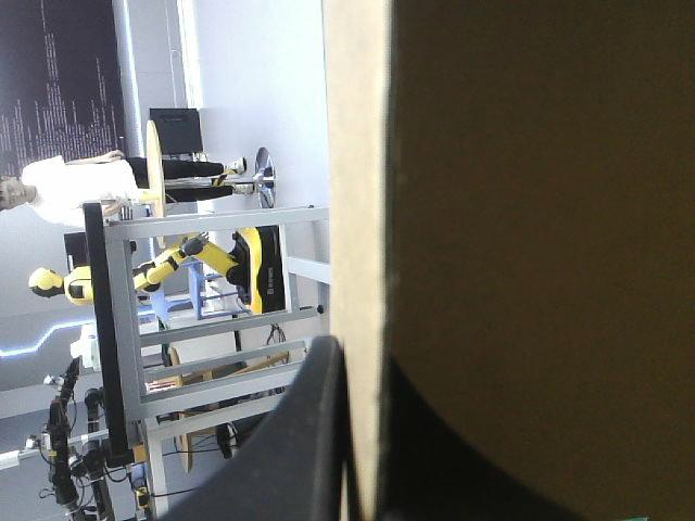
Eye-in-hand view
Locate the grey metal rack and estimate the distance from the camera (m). x=217, y=221, 1.8 m
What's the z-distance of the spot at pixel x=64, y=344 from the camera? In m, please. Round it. It's roughly 4.9 m from the lens.
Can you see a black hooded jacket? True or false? False.
